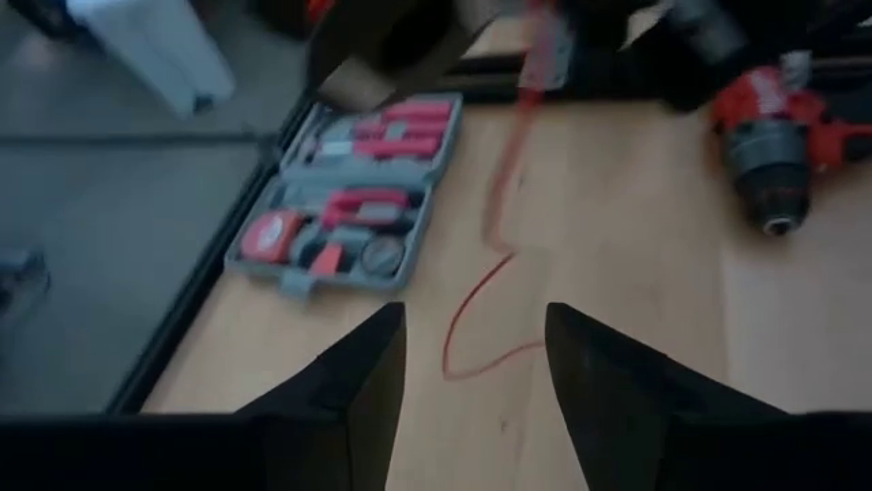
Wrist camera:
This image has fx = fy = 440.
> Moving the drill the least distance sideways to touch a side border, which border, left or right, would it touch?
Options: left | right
right
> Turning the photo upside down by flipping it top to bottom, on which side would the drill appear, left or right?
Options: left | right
right
